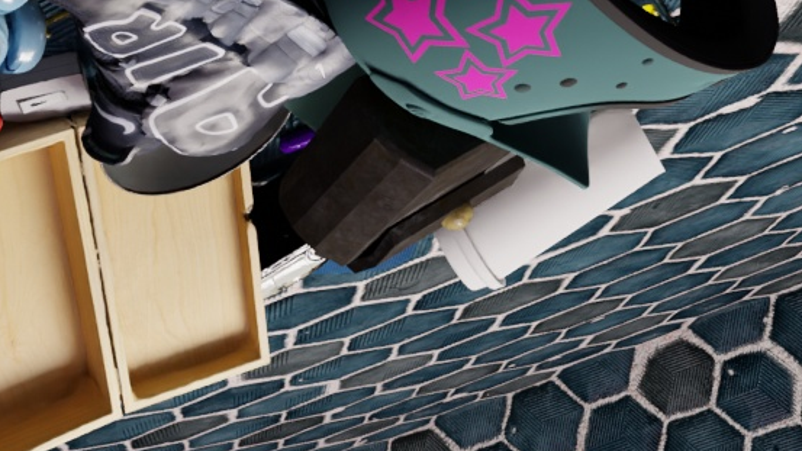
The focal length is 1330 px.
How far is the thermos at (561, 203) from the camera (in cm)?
131.2
